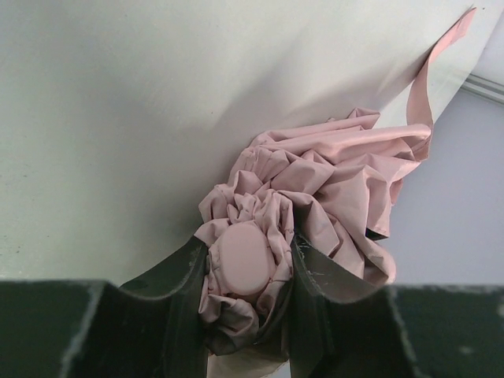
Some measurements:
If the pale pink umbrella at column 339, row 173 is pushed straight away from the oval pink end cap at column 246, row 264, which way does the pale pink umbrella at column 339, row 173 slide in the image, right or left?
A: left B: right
B: right
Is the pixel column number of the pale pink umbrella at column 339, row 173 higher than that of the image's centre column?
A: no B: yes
B: yes
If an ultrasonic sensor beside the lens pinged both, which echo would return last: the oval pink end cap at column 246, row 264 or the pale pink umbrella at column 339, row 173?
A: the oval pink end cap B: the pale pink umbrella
B: the pale pink umbrella
